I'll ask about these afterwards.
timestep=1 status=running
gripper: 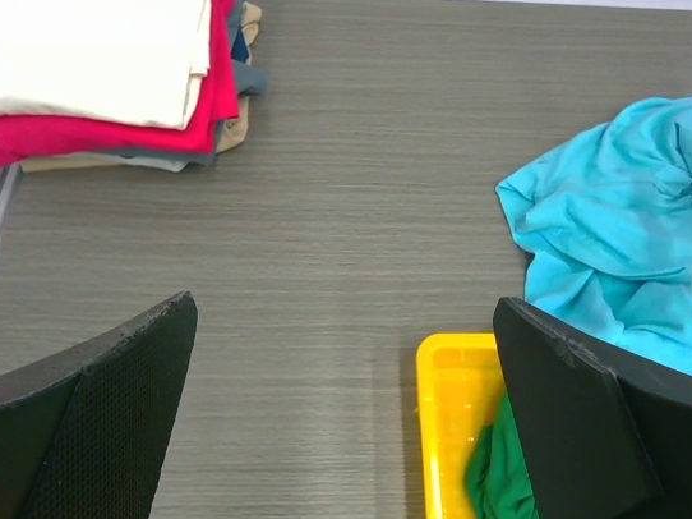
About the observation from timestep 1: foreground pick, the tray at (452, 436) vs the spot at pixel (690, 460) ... the spot at pixel (690, 460)
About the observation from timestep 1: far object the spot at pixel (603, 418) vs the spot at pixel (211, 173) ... the spot at pixel (211, 173)
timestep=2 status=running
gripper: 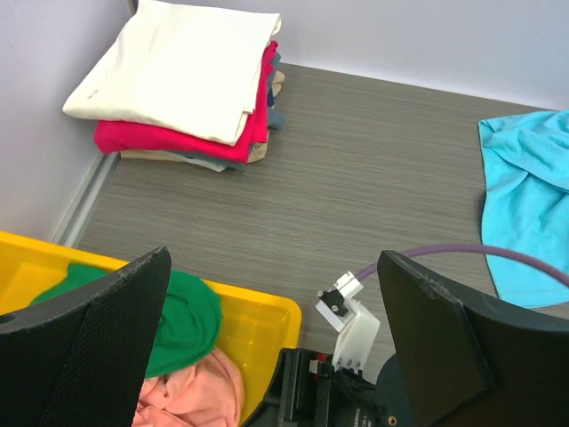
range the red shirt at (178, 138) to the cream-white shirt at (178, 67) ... 11 cm
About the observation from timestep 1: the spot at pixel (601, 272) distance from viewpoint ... 44 cm
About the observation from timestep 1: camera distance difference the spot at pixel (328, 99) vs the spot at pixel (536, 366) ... 42 cm
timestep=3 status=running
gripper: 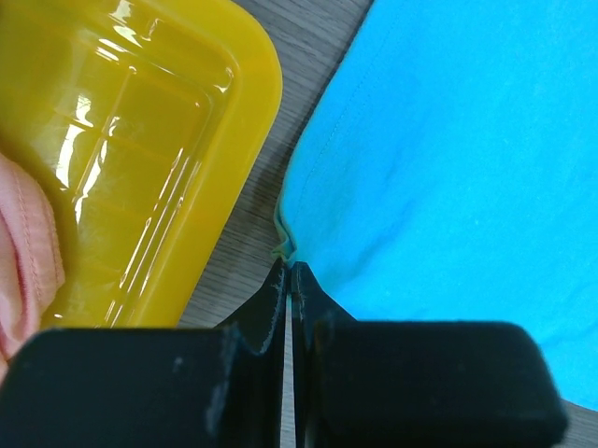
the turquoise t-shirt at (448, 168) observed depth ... 17 cm
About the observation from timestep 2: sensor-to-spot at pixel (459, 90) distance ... 66 cm
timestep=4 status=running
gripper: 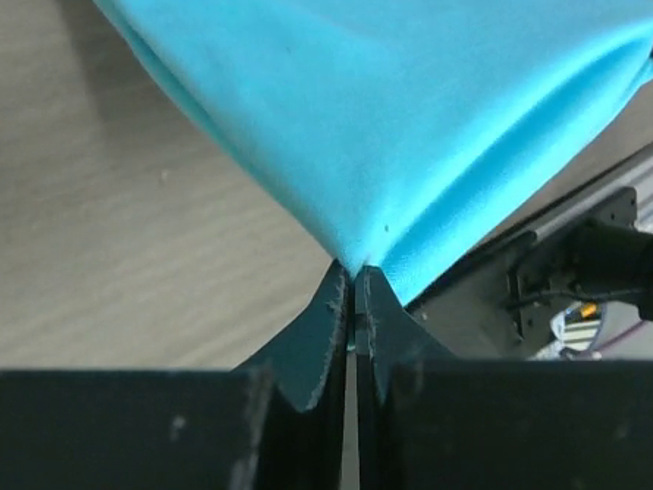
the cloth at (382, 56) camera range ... 20 cm
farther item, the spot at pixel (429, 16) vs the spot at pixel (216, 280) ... the spot at pixel (216, 280)
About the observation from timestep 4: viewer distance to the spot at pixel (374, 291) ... 12 cm
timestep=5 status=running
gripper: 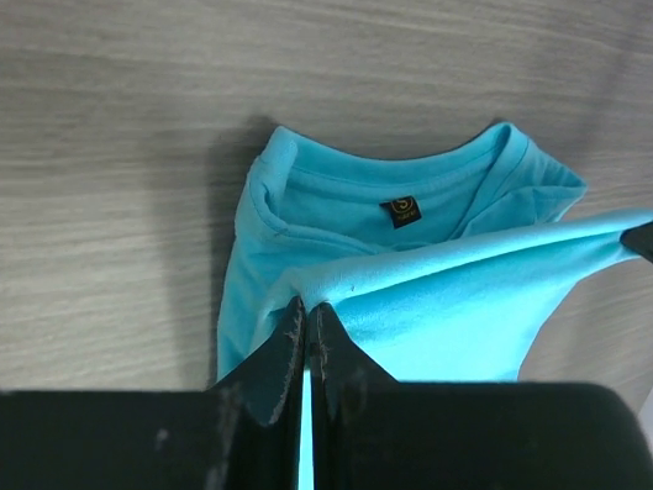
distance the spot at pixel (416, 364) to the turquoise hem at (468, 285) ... 5 cm
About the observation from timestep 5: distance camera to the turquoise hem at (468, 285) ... 23 cm
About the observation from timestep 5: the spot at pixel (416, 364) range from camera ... 26 cm
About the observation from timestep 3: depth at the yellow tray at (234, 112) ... 14 cm
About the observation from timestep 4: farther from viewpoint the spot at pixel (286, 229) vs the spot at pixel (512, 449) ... the spot at pixel (286, 229)
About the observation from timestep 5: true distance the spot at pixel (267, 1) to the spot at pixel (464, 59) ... 11 cm
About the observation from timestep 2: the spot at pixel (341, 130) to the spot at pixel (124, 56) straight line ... 34 cm
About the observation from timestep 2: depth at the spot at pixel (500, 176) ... 55 cm
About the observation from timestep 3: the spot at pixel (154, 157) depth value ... 14 cm
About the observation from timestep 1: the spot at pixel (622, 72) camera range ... 57 cm
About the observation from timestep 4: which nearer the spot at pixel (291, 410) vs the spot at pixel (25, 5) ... the spot at pixel (291, 410)
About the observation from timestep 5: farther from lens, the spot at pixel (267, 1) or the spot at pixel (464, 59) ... the spot at pixel (464, 59)
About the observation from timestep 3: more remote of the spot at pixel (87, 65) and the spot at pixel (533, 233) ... the spot at pixel (533, 233)
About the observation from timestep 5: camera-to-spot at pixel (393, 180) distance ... 25 cm
